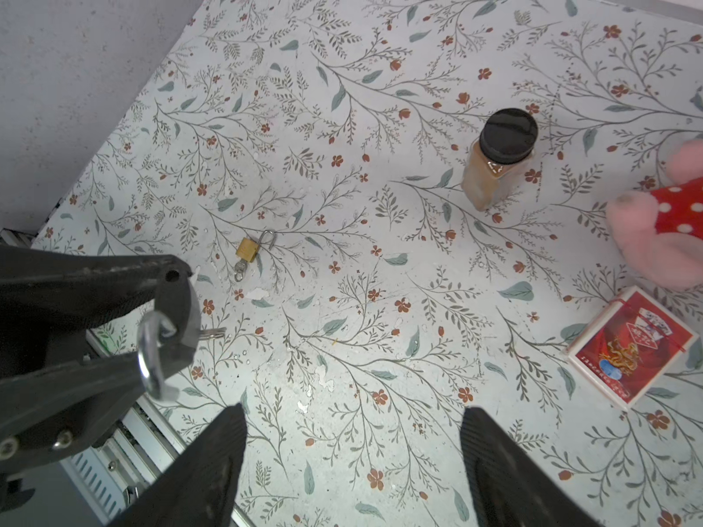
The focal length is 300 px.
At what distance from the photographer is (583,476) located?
10.60 inches

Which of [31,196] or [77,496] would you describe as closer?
[77,496]

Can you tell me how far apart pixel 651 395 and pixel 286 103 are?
20.67 inches

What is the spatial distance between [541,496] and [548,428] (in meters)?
0.285

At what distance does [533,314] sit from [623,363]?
0.077 m

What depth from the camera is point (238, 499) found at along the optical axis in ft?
1.104

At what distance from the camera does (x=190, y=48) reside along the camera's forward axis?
0.503 metres

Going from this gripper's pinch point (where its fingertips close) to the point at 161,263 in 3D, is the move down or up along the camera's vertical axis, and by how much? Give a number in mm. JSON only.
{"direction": "up", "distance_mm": 48}

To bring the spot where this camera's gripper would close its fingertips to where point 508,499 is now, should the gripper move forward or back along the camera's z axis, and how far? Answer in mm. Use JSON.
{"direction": "back", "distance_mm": 26}

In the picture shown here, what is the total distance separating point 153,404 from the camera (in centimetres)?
38.5

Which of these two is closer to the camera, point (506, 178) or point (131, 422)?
point (506, 178)

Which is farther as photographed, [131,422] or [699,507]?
[131,422]

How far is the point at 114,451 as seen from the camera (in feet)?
1.255

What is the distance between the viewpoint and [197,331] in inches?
4.95

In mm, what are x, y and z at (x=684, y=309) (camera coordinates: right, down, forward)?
(314, 40, 274)

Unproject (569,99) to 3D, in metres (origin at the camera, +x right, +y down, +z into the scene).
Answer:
(0.255, -0.180, 0.337)

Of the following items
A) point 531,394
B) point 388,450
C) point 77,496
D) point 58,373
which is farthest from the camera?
point 77,496

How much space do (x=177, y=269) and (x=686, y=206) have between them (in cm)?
37.4

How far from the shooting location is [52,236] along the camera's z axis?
48.8cm

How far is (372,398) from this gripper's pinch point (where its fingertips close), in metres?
0.247

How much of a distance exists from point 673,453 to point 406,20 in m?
0.544

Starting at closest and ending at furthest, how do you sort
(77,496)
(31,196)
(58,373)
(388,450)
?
(58,373) → (388,450) → (77,496) → (31,196)

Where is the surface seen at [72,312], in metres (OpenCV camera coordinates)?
(-0.130, 0.021, 0.140)

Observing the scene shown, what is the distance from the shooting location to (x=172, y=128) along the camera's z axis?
0.475m

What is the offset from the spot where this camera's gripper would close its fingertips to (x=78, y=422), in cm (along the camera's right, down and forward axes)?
(-11.7, 1.5, 3.3)

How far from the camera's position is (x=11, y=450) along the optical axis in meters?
0.109

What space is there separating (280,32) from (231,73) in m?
0.098
